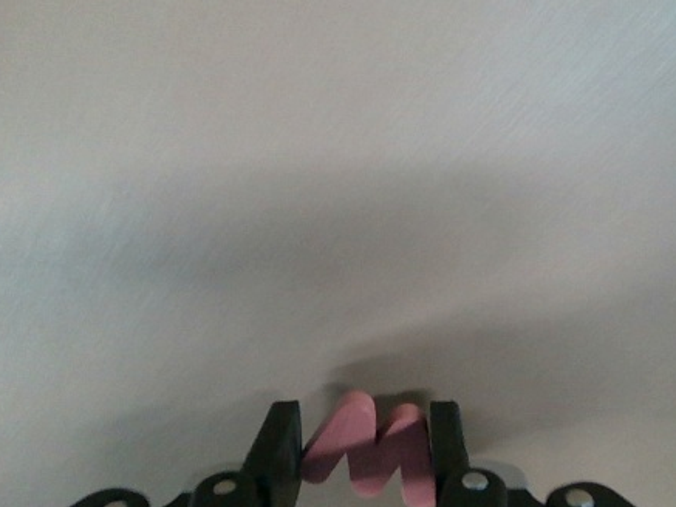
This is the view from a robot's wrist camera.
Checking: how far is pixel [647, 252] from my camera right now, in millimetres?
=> 156 mm
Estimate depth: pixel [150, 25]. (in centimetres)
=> 16.8 cm
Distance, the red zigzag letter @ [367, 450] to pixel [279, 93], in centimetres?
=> 9.7 cm
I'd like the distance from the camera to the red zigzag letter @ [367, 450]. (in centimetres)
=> 15.1 cm
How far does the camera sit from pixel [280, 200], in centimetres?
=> 17.0 cm
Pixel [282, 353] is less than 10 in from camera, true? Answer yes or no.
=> Yes
